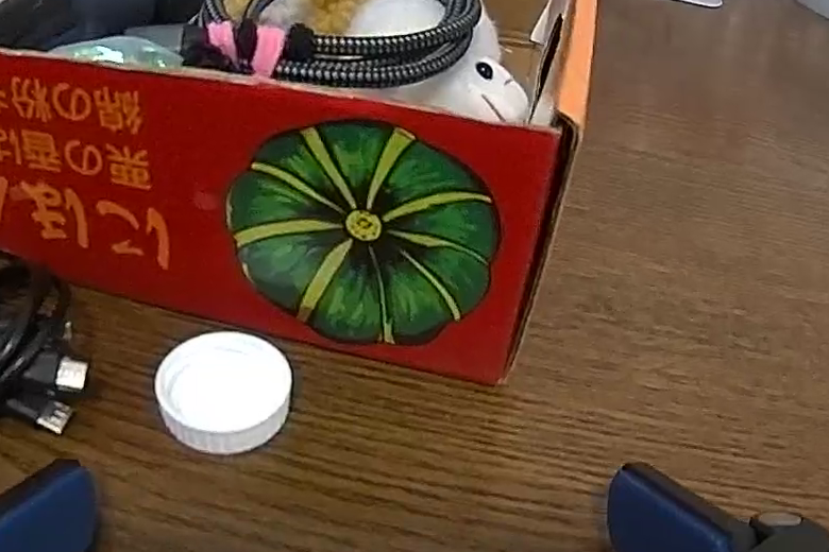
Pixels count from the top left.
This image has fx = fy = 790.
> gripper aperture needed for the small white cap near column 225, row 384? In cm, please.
3.0 centimetres
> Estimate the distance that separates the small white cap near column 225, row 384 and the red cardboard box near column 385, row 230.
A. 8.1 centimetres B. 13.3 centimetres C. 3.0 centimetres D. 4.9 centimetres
D
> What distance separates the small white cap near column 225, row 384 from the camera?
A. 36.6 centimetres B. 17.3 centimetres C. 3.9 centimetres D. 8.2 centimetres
B
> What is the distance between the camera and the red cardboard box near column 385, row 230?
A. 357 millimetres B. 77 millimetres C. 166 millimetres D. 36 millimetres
C
